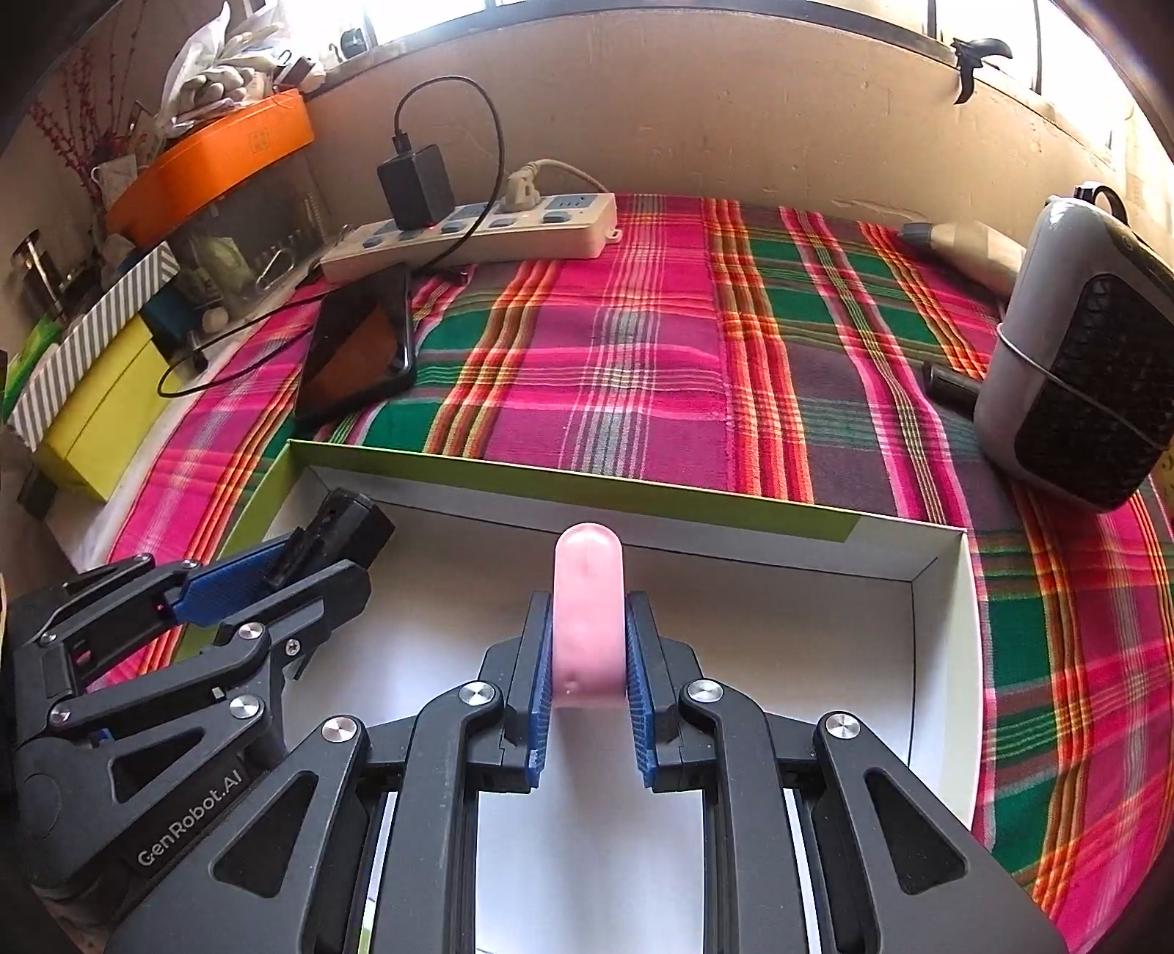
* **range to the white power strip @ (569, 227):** 26.0 cm
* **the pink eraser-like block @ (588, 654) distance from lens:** 10.3 cm
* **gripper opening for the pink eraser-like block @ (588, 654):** 1.8 cm
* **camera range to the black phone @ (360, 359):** 22.6 cm
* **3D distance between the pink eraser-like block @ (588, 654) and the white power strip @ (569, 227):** 26.5 cm
